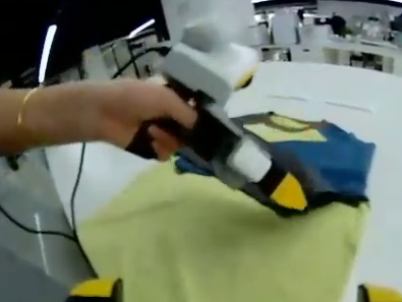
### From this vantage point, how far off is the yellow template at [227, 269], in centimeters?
The yellow template at [227, 269] has a depth from the camera of 18.2 centimeters.

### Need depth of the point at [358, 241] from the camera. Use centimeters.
Relative to the camera, the point at [358, 241] sits at a depth of 15.4 centimeters.

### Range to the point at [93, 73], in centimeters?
The point at [93, 73] appears at a camera distance of 483.3 centimeters.

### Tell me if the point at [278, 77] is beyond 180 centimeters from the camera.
No.

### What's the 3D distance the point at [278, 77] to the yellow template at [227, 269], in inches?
Between the point at [278, 77] and the yellow template at [227, 269], the distance is 28.9 inches.

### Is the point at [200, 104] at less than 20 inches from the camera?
Yes.

